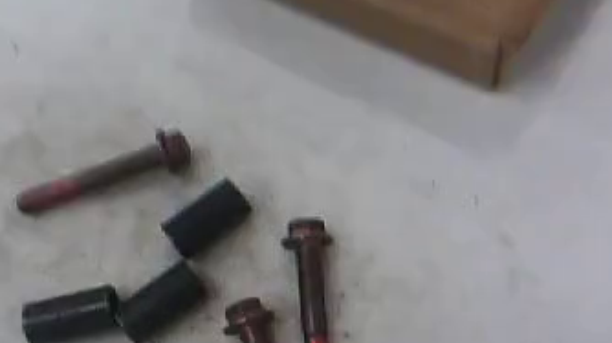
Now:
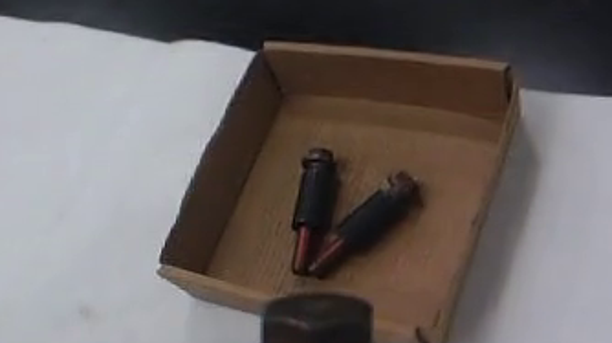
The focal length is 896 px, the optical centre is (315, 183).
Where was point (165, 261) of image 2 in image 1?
out of view
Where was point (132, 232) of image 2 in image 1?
out of view
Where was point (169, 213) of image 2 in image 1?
out of view
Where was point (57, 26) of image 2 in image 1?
out of view
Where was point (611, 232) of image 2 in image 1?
out of view
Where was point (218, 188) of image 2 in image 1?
out of view
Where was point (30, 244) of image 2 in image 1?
out of view
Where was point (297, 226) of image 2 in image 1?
out of view
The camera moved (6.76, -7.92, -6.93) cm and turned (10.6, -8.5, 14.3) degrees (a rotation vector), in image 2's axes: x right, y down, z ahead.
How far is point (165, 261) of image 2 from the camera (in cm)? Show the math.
In image 1: out of view, so can't triangulate
Estimated depth: about 48.3 cm
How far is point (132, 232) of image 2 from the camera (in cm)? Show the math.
In image 1: out of view, so can't triangulate
Estimated depth: about 54.6 cm
